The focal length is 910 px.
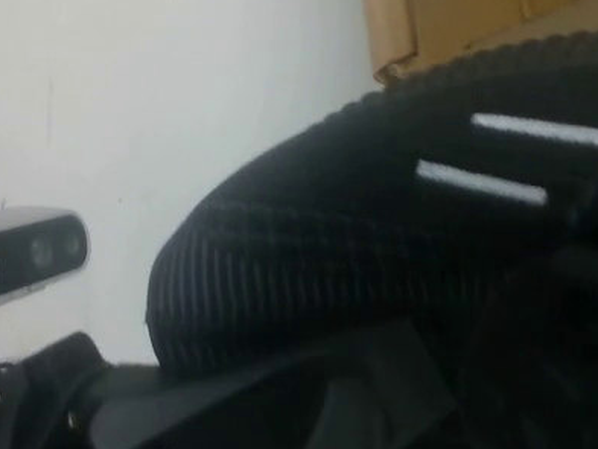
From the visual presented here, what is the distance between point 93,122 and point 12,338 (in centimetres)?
19.7

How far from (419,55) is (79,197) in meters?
0.417

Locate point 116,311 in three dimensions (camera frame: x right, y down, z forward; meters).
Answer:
(-0.134, 0.064, 0.669)

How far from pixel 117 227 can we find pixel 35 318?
4.89 inches

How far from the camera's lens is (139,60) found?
68.3 cm

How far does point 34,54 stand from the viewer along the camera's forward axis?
30.80 inches

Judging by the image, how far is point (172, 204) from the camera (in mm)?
639

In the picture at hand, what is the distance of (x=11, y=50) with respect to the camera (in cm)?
80.6

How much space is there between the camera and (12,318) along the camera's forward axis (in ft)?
2.500

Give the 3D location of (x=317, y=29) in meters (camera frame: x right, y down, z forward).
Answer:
(0.011, -0.118, 0.564)

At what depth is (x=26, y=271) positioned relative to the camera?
279 mm

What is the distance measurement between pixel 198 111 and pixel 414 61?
291mm

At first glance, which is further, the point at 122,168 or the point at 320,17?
the point at 122,168

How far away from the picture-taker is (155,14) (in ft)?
2.212

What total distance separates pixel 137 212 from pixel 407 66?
346 mm

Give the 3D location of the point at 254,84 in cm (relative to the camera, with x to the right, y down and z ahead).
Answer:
(-2.9, -9.1, 59.7)

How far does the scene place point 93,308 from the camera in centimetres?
68.8

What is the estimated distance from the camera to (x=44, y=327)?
0.729 metres

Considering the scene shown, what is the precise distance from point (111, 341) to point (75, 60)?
232 mm

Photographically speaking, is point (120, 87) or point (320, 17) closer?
point (320, 17)
